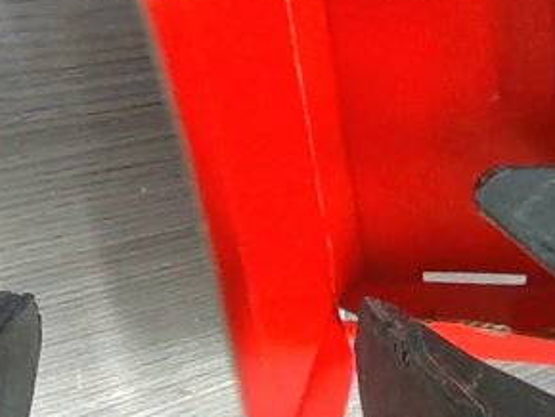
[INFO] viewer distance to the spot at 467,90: 23cm
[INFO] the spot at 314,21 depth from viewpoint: 24cm
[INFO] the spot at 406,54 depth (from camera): 24cm
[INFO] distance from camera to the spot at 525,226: 21cm
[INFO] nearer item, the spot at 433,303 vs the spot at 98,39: the spot at 98,39
